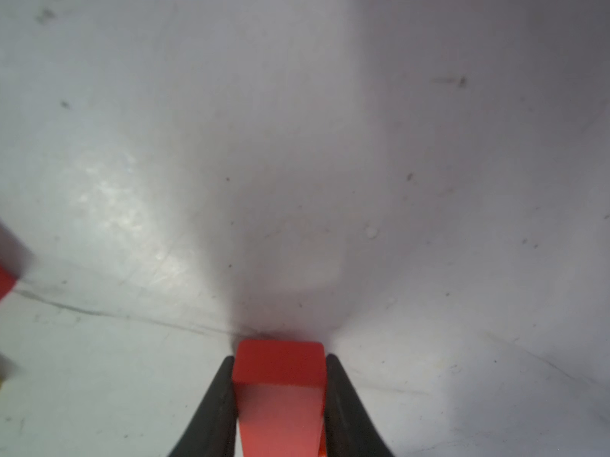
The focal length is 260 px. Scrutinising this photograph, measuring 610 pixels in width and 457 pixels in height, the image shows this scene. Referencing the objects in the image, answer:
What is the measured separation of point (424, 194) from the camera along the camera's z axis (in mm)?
81

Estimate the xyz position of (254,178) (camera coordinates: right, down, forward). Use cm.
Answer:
(-1.3, -1.2, 6.5)

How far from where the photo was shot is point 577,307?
141 millimetres

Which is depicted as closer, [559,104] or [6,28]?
[6,28]

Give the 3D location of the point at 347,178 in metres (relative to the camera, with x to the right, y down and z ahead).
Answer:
(0.011, -0.013, 0.072)

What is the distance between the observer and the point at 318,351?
9.0 centimetres

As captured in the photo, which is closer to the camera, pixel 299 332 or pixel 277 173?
pixel 277 173

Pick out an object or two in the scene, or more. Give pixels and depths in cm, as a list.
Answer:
- marble table (437, 197): 8.3 cm
- red block (279, 379): 8.2 cm

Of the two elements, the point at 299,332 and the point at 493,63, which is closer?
the point at 493,63

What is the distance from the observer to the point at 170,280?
2.90 inches

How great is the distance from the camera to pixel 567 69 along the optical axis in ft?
0.24

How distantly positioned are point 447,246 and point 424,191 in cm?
2.7

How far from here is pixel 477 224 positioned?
94 millimetres

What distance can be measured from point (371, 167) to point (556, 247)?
93mm

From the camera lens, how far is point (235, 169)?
2.46 inches

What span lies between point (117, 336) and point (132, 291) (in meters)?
0.02

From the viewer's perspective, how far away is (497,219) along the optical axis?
95mm

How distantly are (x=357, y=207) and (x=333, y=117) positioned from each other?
0.085 feet
